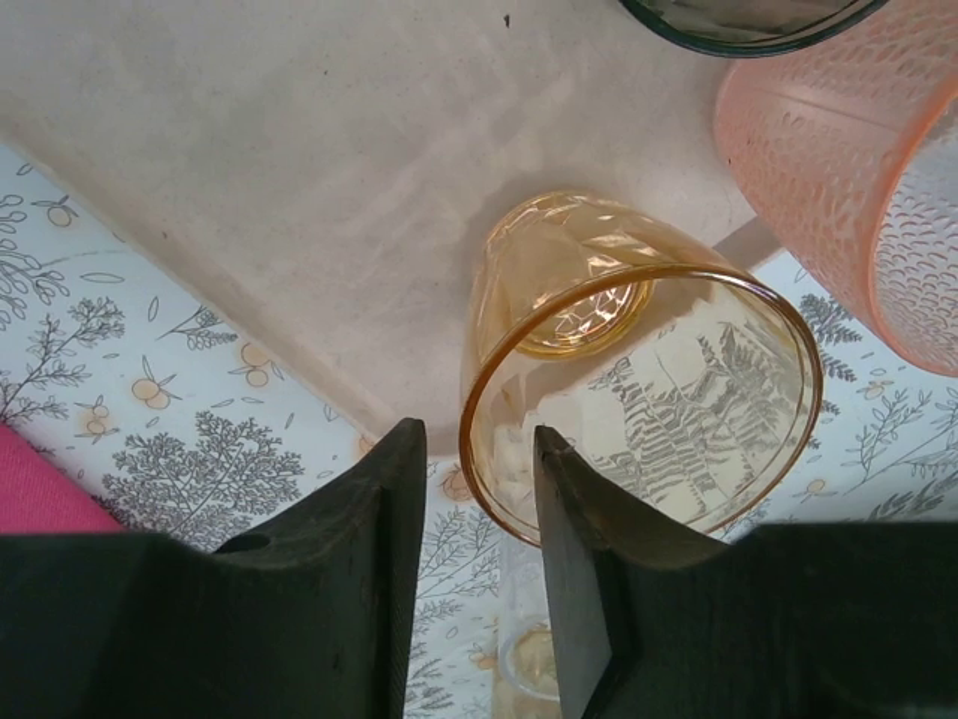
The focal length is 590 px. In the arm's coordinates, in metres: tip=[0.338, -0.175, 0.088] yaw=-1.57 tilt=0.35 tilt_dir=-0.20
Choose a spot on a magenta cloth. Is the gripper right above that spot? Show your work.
Magenta cloth: at (41, 501)
Spot straight below the gripper: (466, 307)
Gap right in the picture: about -0.174 m
Gap up in the picture: about -0.073 m
Picture right, in the arm's axes = (cos(yaw), sin(yaw)) = (cos(-1.57), sin(-1.57)) = (0.001, -1.000)
Picture up, in the arm's axes = (-sin(yaw), cos(yaw)) = (1.000, 0.001)
Move = gap right * picture right + gap up * picture up = -0.174 * (0.001, -1.000) + (-0.073) * (1.000, 0.001) = (-0.073, 0.174) m
Target = tip + move = (0.338, -0.175) + (-0.073, 0.174) = (0.265, -0.001) m
Distance to move = sqrt((-0.073)^2 + 0.174^2) = 0.189 m
Lined up (within 0.02 m)? 0.189 >= 0.02, so no
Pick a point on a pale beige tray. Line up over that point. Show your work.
Pale beige tray: at (318, 161)
Spot straight below the gripper: (466, 307)
Gap right in the picture: about -0.045 m
Gap up in the picture: about 0.054 m
Picture right, in the arm's axes = (cos(yaw), sin(yaw)) = (cos(-1.57), sin(-1.57)) = (0.001, -1.000)
Picture up, in the arm's axes = (-sin(yaw), cos(yaw)) = (1.000, 0.001)
Move = gap right * picture right + gap up * picture up = -0.045 * (0.001, -1.000) + 0.054 * (1.000, 0.001) = (0.054, 0.045) m
Target = tip + move = (0.338, -0.175) + (0.054, 0.045) = (0.392, -0.130) m
Distance to move = sqrt(0.054^2 + 0.045^2) = 0.070 m
Lined up before moving (within 0.02 m)? 0.070 >= 0.02, so no
